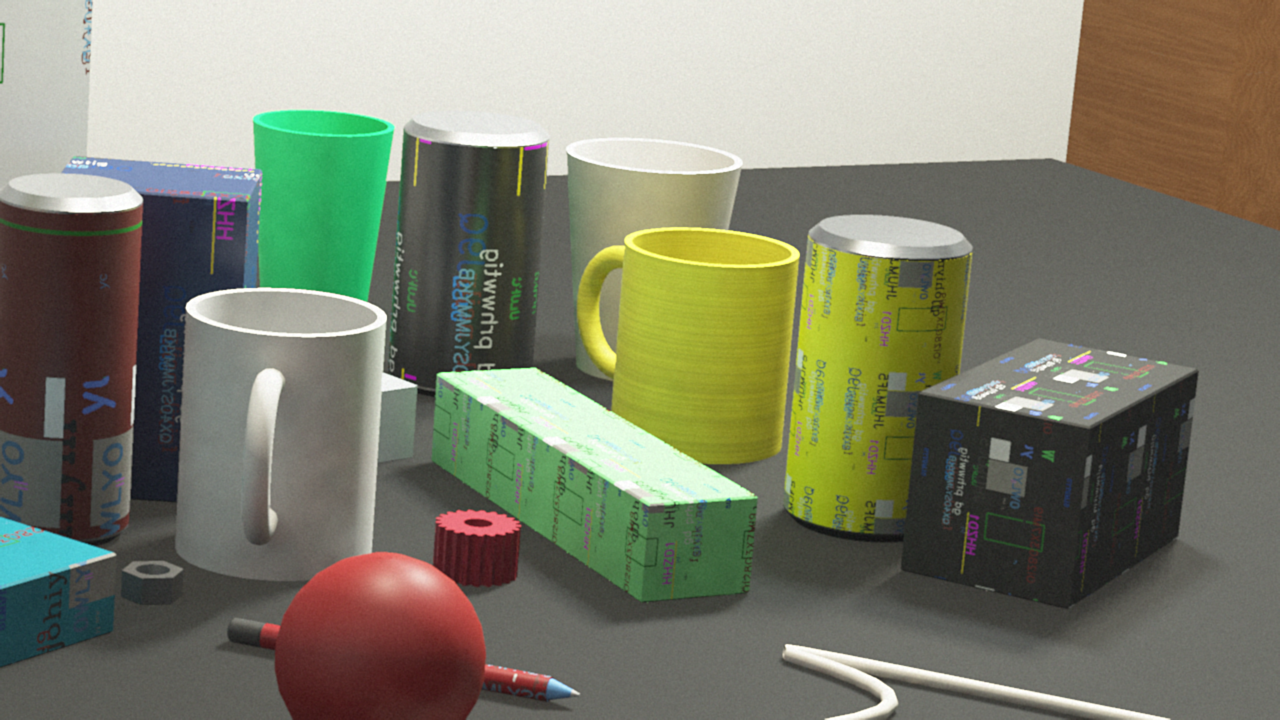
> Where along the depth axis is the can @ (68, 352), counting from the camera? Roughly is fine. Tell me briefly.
Roughly 4 feet.
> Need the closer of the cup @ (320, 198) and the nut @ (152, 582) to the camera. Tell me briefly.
The nut is nearer the lens.
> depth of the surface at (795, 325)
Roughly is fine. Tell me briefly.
It's roughly 6 feet from the lens.
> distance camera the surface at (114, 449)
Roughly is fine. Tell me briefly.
4 feet, roughly.
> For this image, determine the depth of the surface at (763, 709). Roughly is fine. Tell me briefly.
I'd say 4 feet.
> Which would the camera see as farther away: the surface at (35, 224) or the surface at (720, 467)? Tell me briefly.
The surface at (720, 467) is the more distant one.
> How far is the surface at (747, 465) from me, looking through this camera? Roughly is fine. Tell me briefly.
Around 5 feet.
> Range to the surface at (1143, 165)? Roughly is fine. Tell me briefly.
Around 13 feet.
